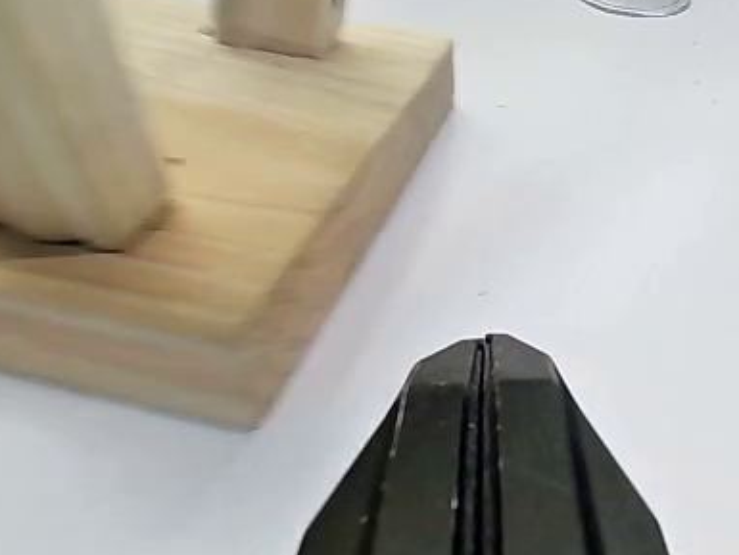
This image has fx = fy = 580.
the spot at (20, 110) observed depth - 11.4 cm
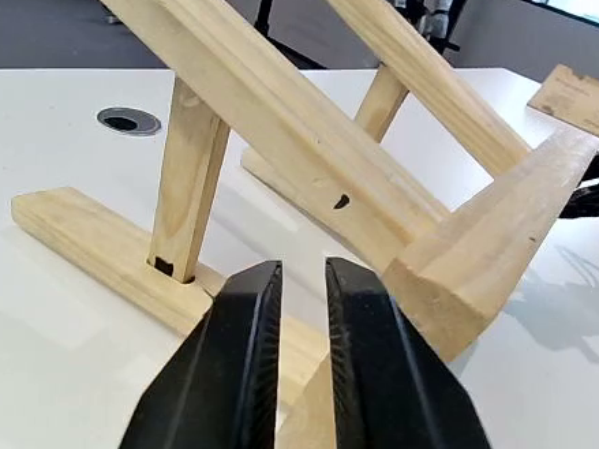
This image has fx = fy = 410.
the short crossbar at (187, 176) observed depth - 20.3 cm
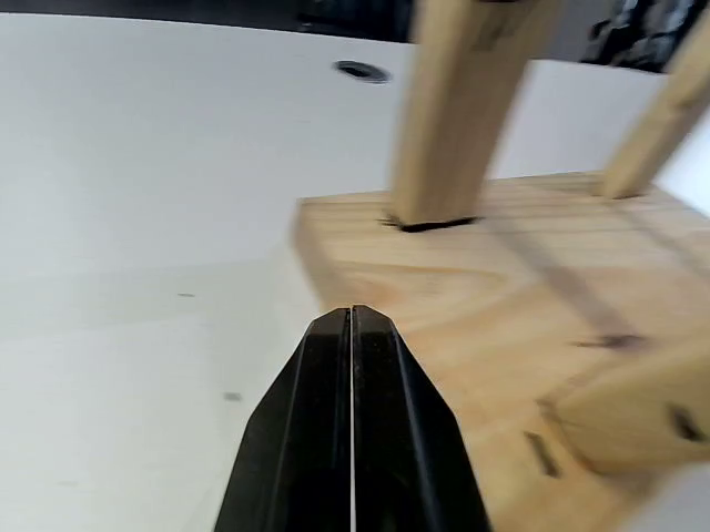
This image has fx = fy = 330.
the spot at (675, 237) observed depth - 20.3 cm
